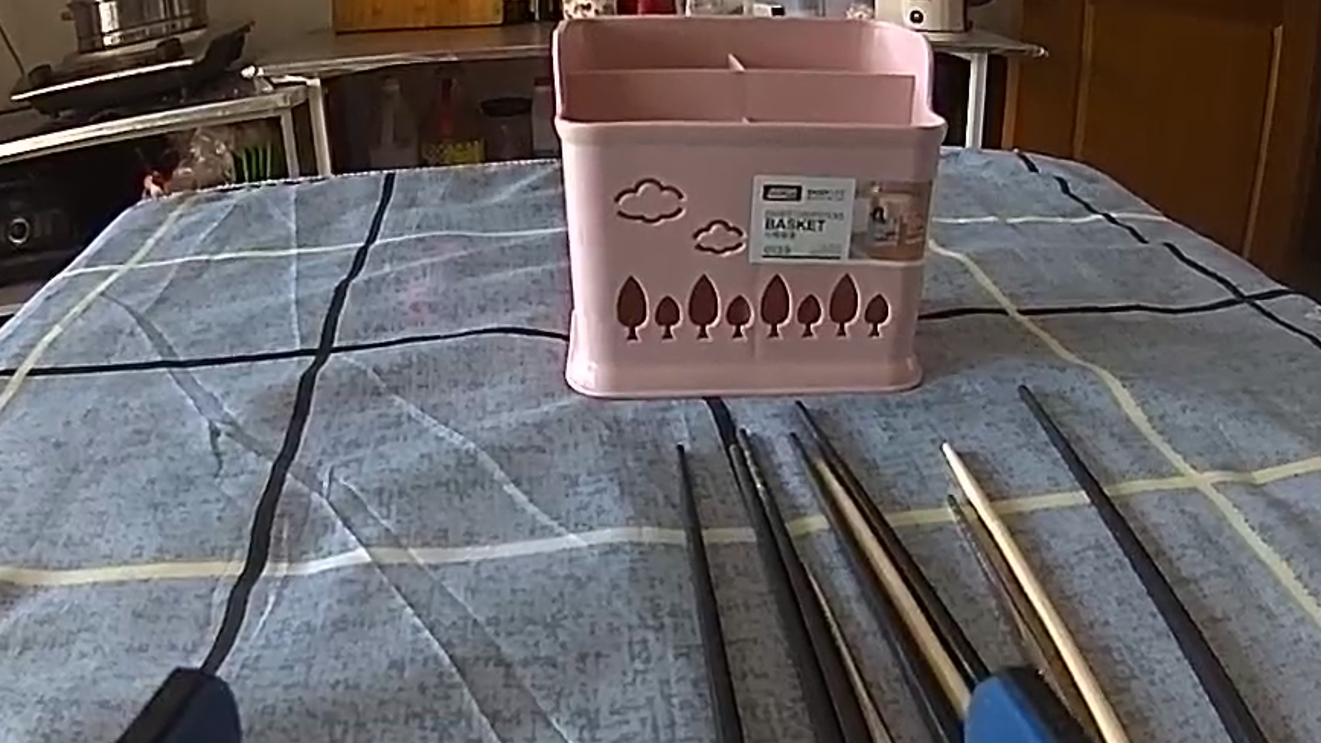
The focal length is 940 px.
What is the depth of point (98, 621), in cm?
25.6
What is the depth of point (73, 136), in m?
1.16
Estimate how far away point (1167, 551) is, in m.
0.26
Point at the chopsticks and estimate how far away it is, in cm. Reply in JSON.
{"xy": [854, 737], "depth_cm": 21.4}
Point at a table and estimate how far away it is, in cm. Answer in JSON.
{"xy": [305, 585], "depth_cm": 27.0}
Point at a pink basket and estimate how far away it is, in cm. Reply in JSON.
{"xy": [742, 250], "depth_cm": 34.9}
